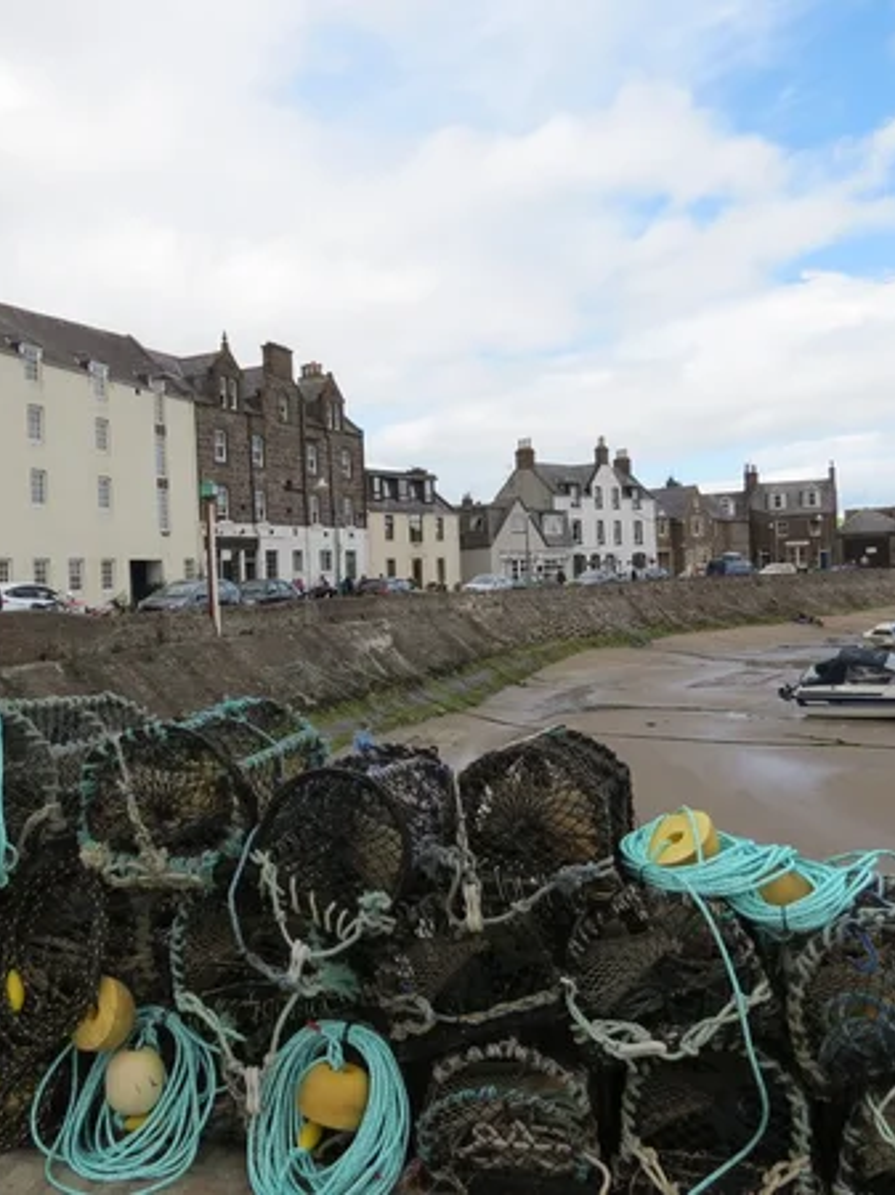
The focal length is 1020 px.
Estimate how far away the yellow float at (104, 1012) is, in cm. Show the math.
Endpoints: (120, 980), (85, 1053)
Physical size: about 28.9 cm
Size in the image = sqrt((120 - 85)^2 + (1053 - 980)^2) = 81 px
Depth = focal length * physical size / size in the image = 1020 * 28.9 / 81 = 363.9 cm
